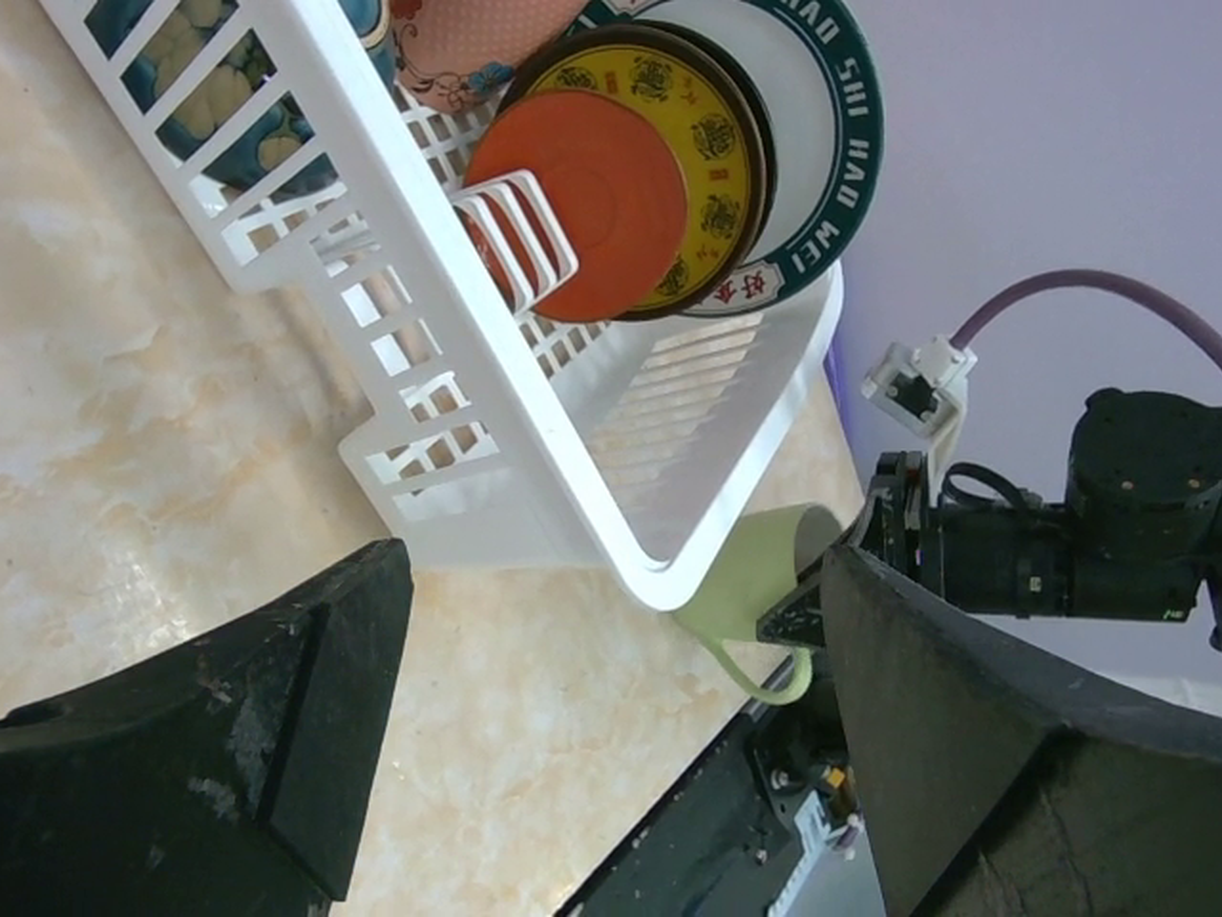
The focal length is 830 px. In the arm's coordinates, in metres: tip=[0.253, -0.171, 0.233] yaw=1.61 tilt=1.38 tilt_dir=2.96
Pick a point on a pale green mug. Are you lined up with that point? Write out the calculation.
Pale green mug: at (783, 535)
Going straight down, the gripper lands at: (129, 680)
Gap right in the image ≈ 0.303 m
Gap up in the image ≈ 0.108 m
Image right, in the arm's axes = (cos(yaw), sin(yaw)) = (cos(1.61), sin(1.61)) = (-0.039, 0.999)
Image up, in the arm's axes = (-sin(yaw), cos(yaw)) = (-0.999, -0.039)
Move = gap right × image right + gap up × image up = 0.303 × (-0.039, 0.999) + 0.108 × (-0.999, -0.039) = (-0.120, 0.298) m
New position = tip + move = (0.253, -0.171) + (-0.120, 0.298) = (0.133, 0.127) m
Distance to move = √((-0.120)² + 0.298²) = 0.321 m
Lined up (within 0.02 m)? 0.321 ≥ 0.02, so no
